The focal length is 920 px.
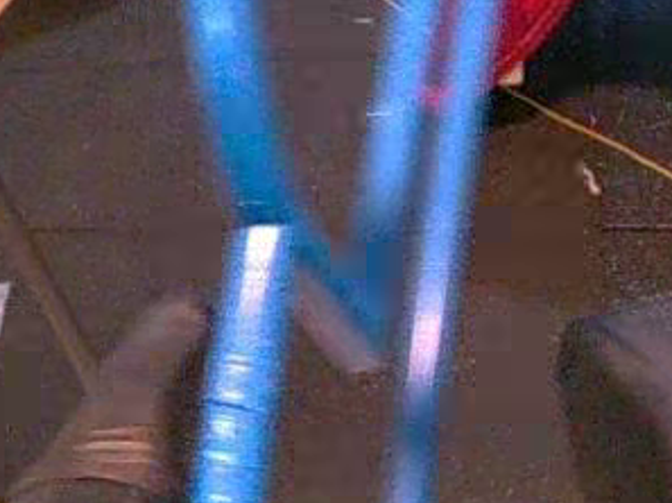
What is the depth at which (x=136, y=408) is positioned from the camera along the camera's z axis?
0.259 feet

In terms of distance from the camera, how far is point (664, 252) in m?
1.123

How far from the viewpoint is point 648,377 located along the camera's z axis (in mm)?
86

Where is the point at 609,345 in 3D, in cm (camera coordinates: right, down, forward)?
(2.7, 0.9, 9.1)

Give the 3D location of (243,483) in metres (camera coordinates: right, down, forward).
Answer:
(-0.008, 0.019, 0.077)

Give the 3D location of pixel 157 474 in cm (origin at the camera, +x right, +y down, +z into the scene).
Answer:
(-1.5, 1.9, 7.8)

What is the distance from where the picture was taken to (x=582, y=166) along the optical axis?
4.108ft

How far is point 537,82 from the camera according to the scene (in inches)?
54.97

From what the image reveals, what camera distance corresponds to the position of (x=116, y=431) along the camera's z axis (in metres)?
0.076

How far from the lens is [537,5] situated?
1.146m

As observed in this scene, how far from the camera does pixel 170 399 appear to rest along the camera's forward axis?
0.086 metres

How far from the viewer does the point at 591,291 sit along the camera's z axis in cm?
109.9
